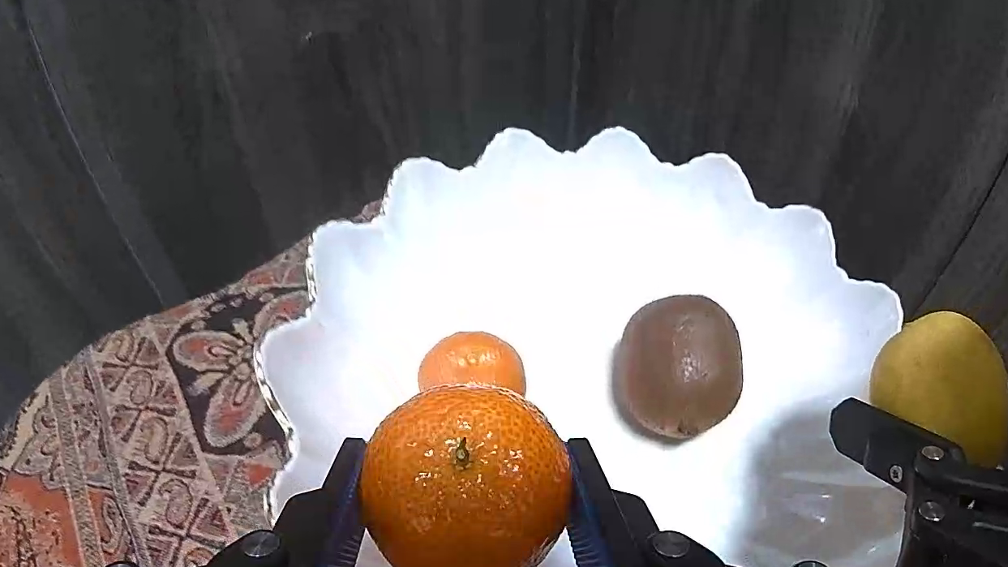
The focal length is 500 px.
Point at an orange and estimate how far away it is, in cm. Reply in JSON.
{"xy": [465, 487], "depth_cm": 8.8}
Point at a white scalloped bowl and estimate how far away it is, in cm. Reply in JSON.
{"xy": [601, 227], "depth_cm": 26.6}
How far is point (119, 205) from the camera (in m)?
0.285
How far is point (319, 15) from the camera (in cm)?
28.6
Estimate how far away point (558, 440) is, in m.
0.103
